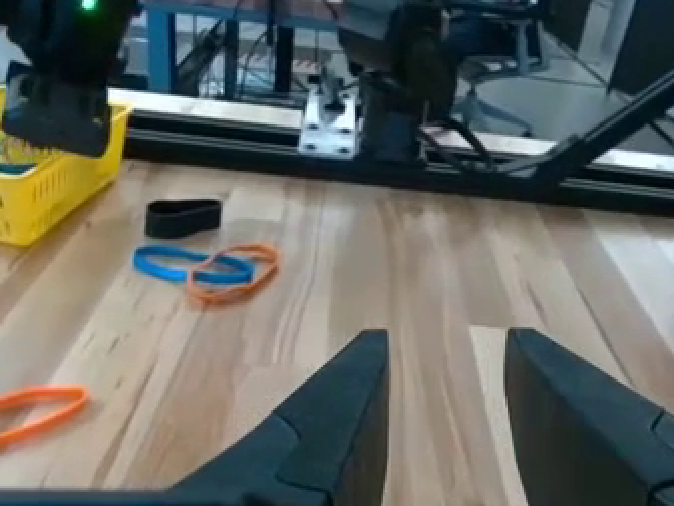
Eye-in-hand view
Which one is closer up, the spot at pixel column 315, row 15 or the spot at pixel column 89, row 203?
A. the spot at pixel column 89, row 203 B. the spot at pixel column 315, row 15
A. the spot at pixel column 89, row 203
What's the 3D distance the spot at pixel column 315, row 15 to the spot at pixel column 89, row 203?
A. 67.5 centimeters B. 39.6 centimeters C. 115.2 centimeters
C. 115.2 centimeters
What's the depth of the spot at pixel column 588, row 348 in this frame?
A. 27.5 centimeters B. 39.5 centimeters
B. 39.5 centimeters
So is the spot at pixel column 348, row 131 further from the camera than 90 centimeters, would you say?
A. Yes B. No
B. No
Tell me whether the spot at pixel column 251, row 370 is closer to the camera than the spot at pixel column 81, row 286.
A. No B. Yes
B. Yes
Depth estimate for the spot at pixel column 610, row 37, please.
A. 220.1 centimeters B. 360.3 centimeters
B. 360.3 centimeters
If you stretched a string from the spot at pixel column 610, row 37 straight to the spot at pixel column 348, row 131, how long would it be?
A. 355.4 centimeters B. 56.3 centimeters C. 192.3 centimeters D. 104.0 centimeters
A. 355.4 centimeters
Estimate the distance that separates the spot at pixel column 81, row 286 and the spot at pixel column 588, row 348.
A. 31.4 centimeters B. 55.0 centimeters
A. 31.4 centimeters
